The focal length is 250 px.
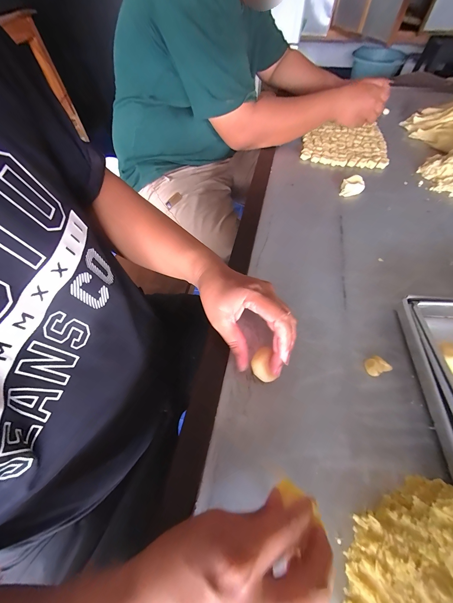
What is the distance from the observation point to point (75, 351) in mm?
234

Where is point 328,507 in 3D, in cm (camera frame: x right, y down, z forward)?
(10.2, 20.6, 24.5)

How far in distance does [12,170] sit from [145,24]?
0.561 m

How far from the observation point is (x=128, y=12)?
51.2 centimetres

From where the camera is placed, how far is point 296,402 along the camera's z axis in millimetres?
289

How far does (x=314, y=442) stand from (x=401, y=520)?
0.090 meters

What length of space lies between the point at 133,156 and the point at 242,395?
71.6 cm

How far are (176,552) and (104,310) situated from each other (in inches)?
8.35

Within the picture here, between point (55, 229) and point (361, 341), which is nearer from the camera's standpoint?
point (55, 229)

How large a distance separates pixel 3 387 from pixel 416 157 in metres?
0.883

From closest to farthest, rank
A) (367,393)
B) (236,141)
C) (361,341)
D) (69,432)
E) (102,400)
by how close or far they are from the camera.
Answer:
(69,432)
(102,400)
(367,393)
(361,341)
(236,141)

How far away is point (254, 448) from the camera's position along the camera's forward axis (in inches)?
10.72

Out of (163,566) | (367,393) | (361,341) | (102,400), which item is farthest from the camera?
(361,341)

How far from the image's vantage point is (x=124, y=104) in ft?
2.109

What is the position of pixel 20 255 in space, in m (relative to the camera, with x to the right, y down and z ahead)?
(-0.151, -0.034, 0.180)

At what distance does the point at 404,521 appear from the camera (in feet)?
0.732

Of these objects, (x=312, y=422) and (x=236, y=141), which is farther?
(x=236, y=141)

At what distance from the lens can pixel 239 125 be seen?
55.9cm

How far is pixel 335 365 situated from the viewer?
31.9cm

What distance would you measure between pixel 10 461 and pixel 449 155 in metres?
0.857

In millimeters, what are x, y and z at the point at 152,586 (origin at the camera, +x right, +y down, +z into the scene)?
(-51, 195, 167)

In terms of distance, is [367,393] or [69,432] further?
[367,393]

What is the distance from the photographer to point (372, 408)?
0.292m
